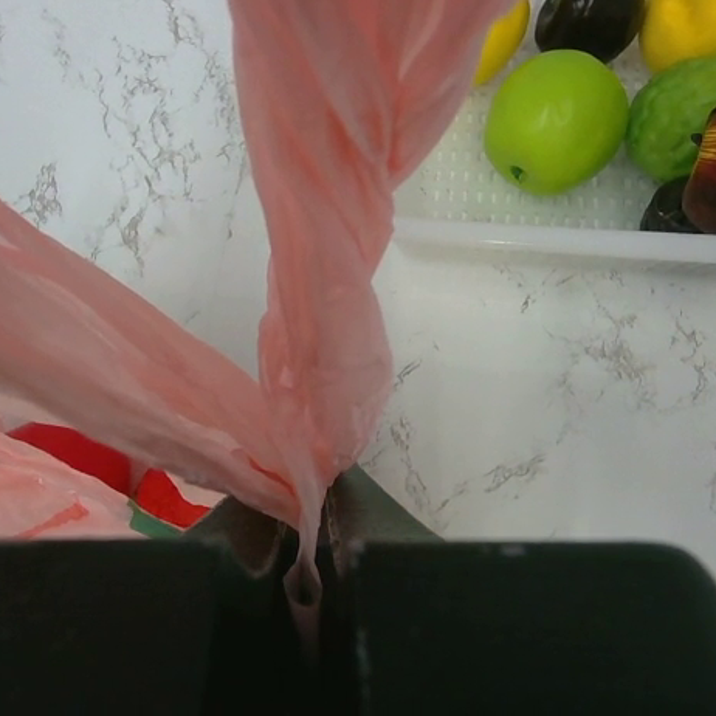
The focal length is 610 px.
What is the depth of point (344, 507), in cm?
8.9
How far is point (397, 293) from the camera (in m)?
0.398
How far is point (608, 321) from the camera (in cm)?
37.6
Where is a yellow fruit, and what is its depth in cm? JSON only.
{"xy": [701, 14], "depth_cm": 36.2}
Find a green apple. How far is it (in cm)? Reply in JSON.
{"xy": [557, 123], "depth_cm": 33.6}
